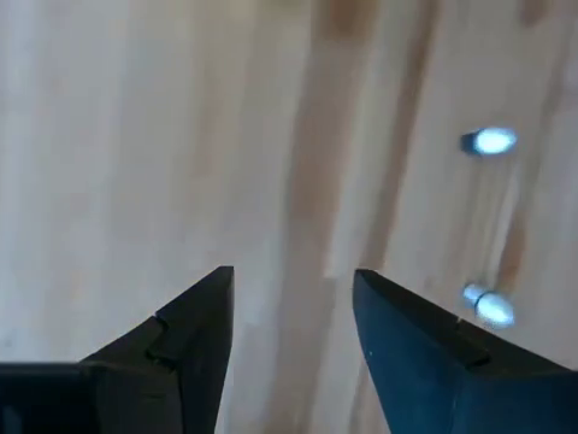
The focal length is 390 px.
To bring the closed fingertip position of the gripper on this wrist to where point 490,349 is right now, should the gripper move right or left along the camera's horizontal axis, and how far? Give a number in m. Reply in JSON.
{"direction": "right", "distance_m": 0.030}

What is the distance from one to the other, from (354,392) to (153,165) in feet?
0.807

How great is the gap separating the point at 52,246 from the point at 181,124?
145mm

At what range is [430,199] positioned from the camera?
0.307 metres

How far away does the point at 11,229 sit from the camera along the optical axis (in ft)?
0.990

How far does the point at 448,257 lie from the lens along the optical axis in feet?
1.025

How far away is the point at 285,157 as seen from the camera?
30.1 cm

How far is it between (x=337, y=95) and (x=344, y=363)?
0.697ft

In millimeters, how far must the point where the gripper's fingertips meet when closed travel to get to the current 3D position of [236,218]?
202

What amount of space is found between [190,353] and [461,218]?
0.290m

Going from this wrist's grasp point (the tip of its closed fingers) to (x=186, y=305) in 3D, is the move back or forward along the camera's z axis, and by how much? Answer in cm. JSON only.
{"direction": "back", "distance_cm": 3.3}

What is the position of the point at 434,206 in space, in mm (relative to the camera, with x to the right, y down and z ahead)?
(111, -8, 308)

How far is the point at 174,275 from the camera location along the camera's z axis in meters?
0.310

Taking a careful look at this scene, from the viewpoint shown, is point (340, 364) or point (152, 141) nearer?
point (152, 141)

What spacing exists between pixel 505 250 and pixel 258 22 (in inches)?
10.12

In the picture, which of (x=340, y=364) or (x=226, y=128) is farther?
(x=340, y=364)

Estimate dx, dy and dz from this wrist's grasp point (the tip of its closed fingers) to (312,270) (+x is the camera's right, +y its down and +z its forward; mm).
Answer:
(15, 22, 202)

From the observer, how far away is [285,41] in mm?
291

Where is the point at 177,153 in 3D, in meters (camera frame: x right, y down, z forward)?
(-0.087, -0.049, 0.299)

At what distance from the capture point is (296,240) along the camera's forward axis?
308mm

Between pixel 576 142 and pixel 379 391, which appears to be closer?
pixel 379 391

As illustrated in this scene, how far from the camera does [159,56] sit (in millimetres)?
290

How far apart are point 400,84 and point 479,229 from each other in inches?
5.00

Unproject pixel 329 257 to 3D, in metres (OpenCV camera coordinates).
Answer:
(0.031, 0.032, 0.311)

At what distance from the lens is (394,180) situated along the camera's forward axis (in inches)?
11.99
